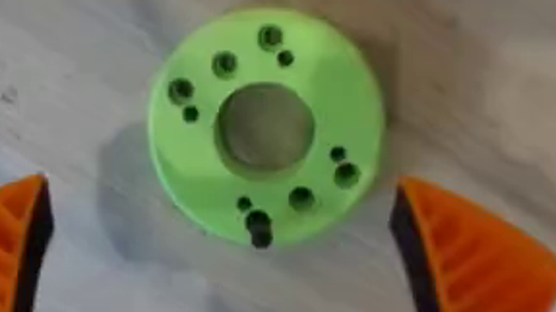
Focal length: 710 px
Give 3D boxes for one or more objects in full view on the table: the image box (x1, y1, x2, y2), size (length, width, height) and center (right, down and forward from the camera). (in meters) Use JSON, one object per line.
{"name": "green round disc", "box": [147, 10, 386, 248], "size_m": [0.086, 0.084, 0.021], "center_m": [-0.005, -0.012, 0.273]}

